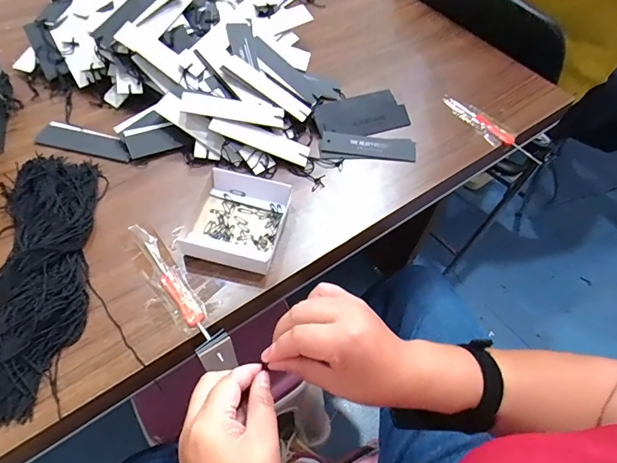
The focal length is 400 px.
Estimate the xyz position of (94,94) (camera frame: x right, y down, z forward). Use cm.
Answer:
(-29.7, -19.0, 55.8)

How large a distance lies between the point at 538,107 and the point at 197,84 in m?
0.592

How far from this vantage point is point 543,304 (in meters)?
1.269

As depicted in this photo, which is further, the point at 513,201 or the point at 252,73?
the point at 513,201

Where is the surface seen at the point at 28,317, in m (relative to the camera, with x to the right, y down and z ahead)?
(-0.249, 0.077, 0.357)

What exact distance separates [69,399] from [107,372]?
0.035 metres

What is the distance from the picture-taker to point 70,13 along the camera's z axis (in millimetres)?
606

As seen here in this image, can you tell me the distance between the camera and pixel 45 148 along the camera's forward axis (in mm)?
505

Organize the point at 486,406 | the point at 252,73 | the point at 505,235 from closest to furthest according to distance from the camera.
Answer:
the point at 486,406 < the point at 252,73 < the point at 505,235

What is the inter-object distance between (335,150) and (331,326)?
0.295m

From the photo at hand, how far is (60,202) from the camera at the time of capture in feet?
1.426

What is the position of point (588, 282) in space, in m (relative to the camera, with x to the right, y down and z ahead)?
(0.920, 0.169, 1.322)

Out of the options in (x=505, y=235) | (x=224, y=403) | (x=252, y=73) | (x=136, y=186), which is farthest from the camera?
(x=505, y=235)

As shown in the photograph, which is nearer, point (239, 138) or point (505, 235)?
point (239, 138)

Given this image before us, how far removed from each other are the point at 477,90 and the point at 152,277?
0.667 meters

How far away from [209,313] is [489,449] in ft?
0.853

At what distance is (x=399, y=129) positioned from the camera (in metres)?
0.559

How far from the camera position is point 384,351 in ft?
0.983

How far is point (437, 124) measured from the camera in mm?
580

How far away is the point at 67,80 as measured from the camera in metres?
0.565

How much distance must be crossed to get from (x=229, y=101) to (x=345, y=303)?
0.322 metres

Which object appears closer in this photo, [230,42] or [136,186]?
[136,186]

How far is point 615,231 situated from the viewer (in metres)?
1.412
